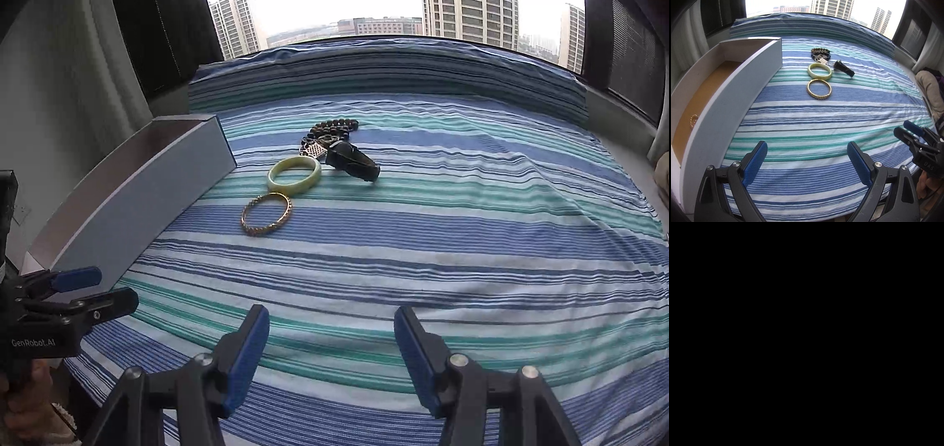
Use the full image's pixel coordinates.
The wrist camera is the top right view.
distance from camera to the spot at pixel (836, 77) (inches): 11.7
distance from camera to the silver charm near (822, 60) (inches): 12.5
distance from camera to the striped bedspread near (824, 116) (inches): 8.9
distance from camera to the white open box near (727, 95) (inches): 5.3
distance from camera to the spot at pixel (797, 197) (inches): 5.4
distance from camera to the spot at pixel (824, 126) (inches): 8.4
